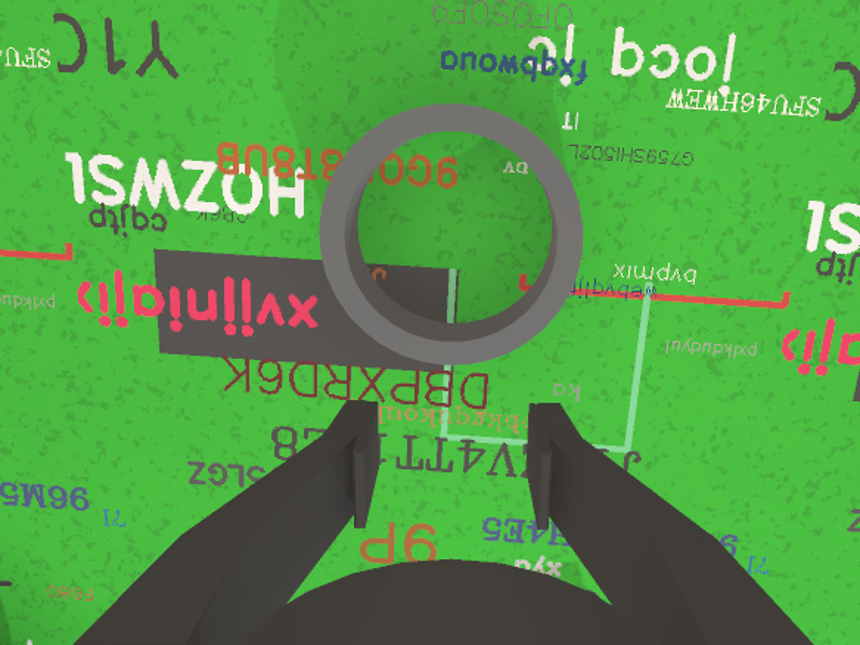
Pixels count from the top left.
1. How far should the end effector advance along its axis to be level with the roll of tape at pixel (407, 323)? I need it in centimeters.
10.2
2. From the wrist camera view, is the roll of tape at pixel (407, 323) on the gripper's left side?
yes
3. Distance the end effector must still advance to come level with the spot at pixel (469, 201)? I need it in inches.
4.6
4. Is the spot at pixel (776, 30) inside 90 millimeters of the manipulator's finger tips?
no
